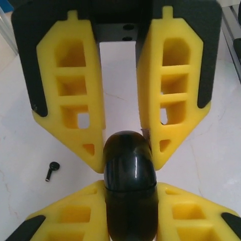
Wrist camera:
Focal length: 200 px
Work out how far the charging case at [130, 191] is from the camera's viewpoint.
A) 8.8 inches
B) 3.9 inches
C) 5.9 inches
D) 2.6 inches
D) 2.6 inches
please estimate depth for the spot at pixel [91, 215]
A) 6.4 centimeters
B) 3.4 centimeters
A) 6.4 centimeters
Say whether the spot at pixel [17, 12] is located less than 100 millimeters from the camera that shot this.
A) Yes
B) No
A) Yes
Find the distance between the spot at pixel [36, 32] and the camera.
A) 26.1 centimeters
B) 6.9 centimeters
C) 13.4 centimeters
B) 6.9 centimeters
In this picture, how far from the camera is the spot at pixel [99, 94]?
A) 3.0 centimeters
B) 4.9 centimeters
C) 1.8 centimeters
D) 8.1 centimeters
D) 8.1 centimeters
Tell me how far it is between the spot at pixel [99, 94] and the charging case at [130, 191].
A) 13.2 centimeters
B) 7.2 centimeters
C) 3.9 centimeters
C) 3.9 centimeters
